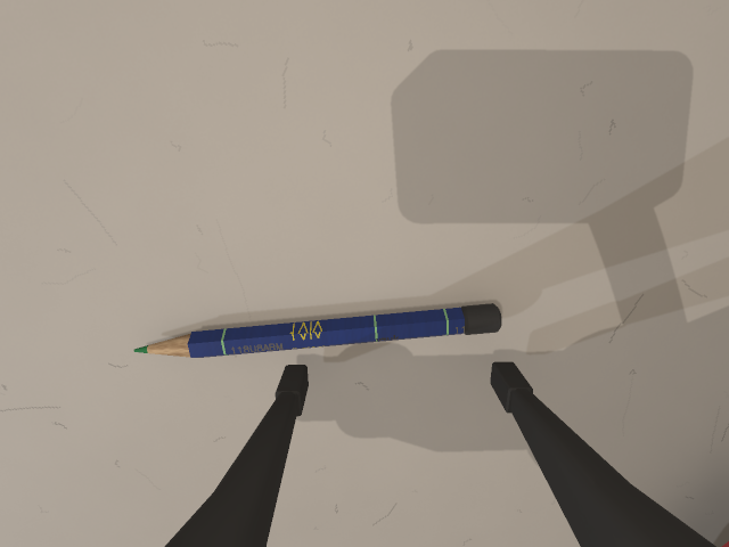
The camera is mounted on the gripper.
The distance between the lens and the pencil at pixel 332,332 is 10.9cm.
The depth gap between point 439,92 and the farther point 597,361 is 2.3cm.
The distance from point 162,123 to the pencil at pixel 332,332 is 7.6cm.
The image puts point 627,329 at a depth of 12.0cm.
